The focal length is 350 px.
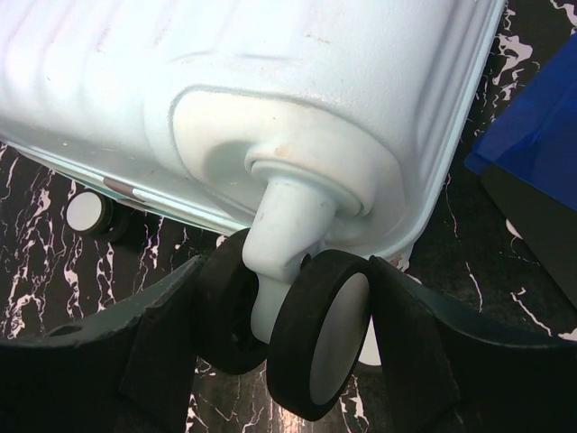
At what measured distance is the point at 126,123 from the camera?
0.446 ft

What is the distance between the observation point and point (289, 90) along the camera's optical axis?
10.6cm

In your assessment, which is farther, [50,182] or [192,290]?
[50,182]

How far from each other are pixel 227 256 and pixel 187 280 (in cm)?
1.4

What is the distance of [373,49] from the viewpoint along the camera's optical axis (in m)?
0.109

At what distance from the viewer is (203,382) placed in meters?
0.088

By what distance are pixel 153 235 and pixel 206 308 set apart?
13.72 inches

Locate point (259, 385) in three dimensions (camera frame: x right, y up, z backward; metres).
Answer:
(-0.030, -0.149, -0.317)

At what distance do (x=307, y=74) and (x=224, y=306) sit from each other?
0.244ft

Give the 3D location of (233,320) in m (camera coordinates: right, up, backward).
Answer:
(-0.019, -0.032, -0.112)

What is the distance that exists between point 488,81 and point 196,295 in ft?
1.150

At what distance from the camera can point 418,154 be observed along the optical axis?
123 mm

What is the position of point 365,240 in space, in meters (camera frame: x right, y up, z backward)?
(0.030, -0.008, -0.144)

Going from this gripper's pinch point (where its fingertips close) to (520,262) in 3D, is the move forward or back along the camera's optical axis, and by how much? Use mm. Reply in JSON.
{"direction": "forward", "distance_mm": 128}

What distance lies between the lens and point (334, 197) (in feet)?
0.372

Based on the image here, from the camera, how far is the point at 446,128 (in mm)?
144

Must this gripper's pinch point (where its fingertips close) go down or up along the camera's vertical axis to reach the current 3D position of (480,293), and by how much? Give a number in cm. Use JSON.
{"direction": "down", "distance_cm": 3.9}

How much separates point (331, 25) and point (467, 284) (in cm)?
24.5

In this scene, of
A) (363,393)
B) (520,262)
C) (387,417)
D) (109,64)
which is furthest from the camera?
(520,262)

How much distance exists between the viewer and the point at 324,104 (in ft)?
0.344

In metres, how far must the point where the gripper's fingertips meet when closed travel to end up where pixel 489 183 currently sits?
0.234

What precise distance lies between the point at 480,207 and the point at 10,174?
65.5cm

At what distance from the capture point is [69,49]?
146 millimetres

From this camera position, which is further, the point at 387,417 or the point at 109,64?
the point at 109,64

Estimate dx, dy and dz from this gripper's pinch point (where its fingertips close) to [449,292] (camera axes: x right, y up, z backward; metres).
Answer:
(0.130, -0.040, -0.138)

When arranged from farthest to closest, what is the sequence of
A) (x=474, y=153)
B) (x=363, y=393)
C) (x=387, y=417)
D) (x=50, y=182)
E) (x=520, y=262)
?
(x=50, y=182) > (x=474, y=153) > (x=520, y=262) > (x=363, y=393) > (x=387, y=417)
